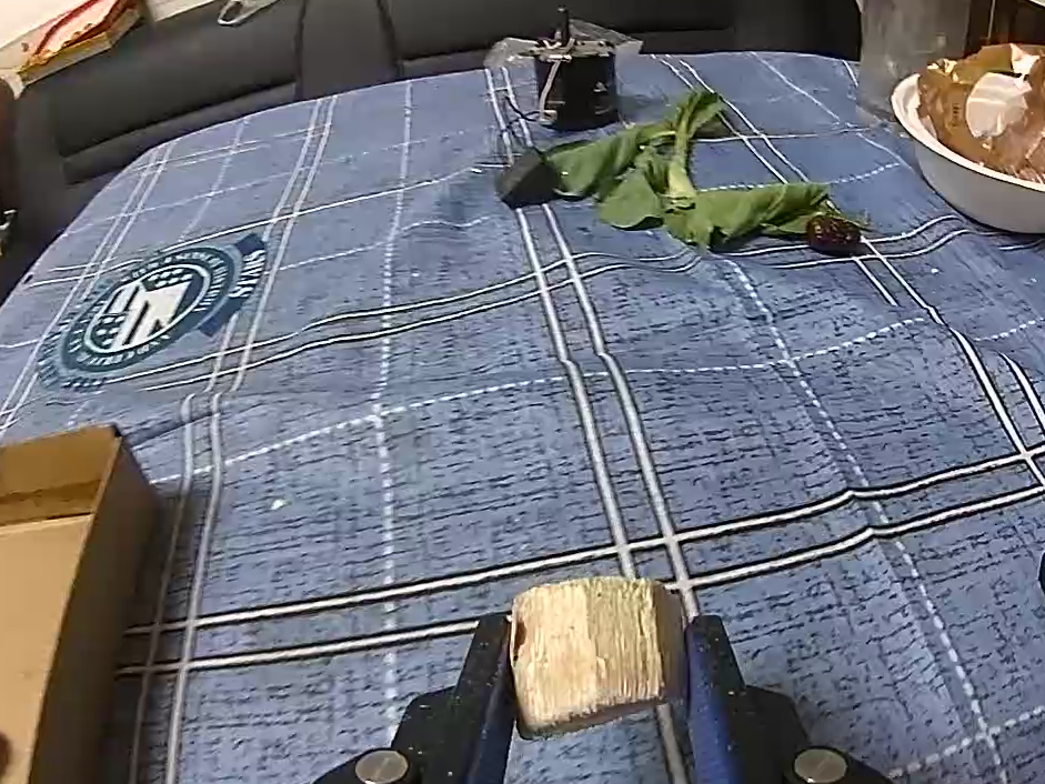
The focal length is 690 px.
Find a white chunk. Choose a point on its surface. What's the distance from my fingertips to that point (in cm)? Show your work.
Where the fingertips would meet: at (599, 635), depth ≈ 13.1 cm
White chunk: at (594, 644), depth ≈ 10.3 cm
Forward = object depth − fingertip depth = 10.3 − 13.1 = -2.8 cm
Right of the fingertips ≈ -0.1 cm
Down from the fingertips ≈ -0.6 cm
Total distance = √(forward² + right² + down²) = √((-2.8)² + (-0.1)² + (-0.6)²) = 2.9 cm
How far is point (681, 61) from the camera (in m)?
0.537
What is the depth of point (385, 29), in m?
1.029
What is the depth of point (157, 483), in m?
0.232
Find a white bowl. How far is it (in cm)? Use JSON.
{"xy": [1014, 203], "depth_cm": 29.9}
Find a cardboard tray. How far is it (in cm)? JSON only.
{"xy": [33, 614], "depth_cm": 18.4}
